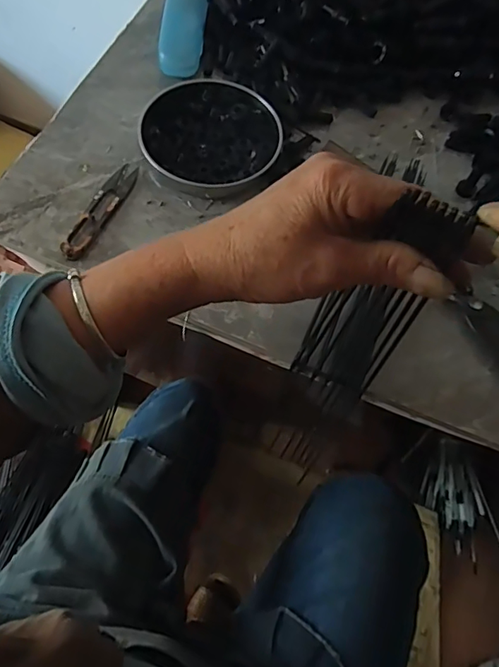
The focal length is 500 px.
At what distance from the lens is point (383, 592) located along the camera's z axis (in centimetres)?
56.4

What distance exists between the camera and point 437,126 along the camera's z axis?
55.4cm

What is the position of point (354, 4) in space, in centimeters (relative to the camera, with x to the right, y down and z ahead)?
(12.5, -39.0, 56.4)

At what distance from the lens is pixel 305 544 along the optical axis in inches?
24.11

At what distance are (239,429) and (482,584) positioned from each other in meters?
0.569

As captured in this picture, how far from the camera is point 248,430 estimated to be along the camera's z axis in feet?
3.675

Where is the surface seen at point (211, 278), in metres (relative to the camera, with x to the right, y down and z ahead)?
(-0.019, -0.028, 0.242)

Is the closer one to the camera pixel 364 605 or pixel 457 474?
pixel 364 605

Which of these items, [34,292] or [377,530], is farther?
[377,530]

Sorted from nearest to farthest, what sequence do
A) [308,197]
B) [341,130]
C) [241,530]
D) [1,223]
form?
[308,197] < [1,223] < [341,130] < [241,530]

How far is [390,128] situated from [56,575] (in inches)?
22.72

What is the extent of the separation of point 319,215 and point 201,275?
63 millimetres

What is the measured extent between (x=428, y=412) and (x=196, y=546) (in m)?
0.795

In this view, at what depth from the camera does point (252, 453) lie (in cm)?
112.0

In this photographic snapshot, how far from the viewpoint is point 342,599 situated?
54.7cm

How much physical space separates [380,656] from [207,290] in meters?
0.463

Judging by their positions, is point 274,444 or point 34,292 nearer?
point 34,292

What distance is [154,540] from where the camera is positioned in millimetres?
536

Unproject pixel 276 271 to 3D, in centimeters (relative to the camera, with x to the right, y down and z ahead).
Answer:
(1.2, -3.0, 23.5)

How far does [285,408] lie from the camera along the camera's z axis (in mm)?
1128

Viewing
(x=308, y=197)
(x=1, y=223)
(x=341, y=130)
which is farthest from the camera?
(x=341, y=130)

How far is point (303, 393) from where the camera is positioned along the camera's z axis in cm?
112.5

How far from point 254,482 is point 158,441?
0.560 m
